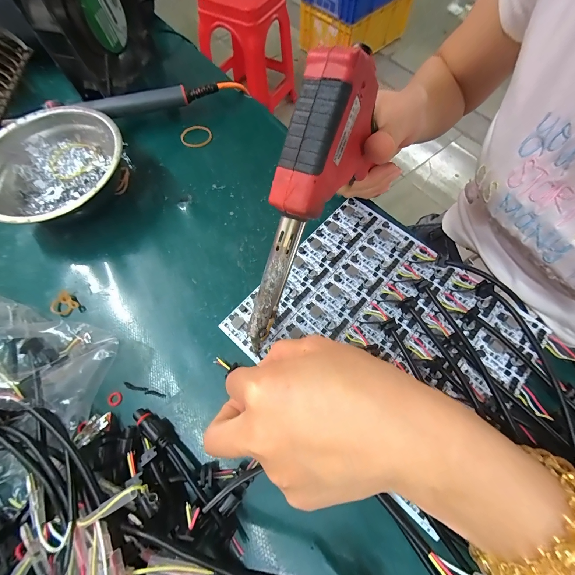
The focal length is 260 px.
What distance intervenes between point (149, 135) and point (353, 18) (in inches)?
67.30

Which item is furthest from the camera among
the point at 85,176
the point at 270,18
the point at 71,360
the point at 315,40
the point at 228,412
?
the point at 315,40

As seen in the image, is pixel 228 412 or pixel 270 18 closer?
pixel 228 412

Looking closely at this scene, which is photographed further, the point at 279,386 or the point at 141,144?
the point at 141,144

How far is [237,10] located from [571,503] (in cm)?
156.6

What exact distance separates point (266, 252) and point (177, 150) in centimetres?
16.9

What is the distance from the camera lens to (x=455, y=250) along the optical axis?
362mm

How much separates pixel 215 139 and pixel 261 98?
1.265 m

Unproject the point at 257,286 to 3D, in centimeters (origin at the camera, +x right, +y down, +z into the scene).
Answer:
(-2.6, 0.0, 22.4)

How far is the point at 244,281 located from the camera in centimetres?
22.8

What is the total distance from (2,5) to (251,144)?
38.8cm

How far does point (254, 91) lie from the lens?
49.13 inches

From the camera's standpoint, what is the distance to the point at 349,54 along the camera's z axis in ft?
0.395

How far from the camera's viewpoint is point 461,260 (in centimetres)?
35.4

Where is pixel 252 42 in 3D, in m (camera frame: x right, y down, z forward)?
(-0.146, -1.032, 1.088)

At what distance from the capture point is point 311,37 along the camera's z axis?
1584 millimetres

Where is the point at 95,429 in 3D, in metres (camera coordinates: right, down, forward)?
(-0.131, 0.097, 0.177)

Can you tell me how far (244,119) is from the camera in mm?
306

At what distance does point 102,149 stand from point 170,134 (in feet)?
0.244

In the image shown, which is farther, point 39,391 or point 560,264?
point 560,264

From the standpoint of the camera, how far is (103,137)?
10.25 inches

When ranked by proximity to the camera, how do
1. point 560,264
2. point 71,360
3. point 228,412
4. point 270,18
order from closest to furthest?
point 228,412, point 71,360, point 560,264, point 270,18

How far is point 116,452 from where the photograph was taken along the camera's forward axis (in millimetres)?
169
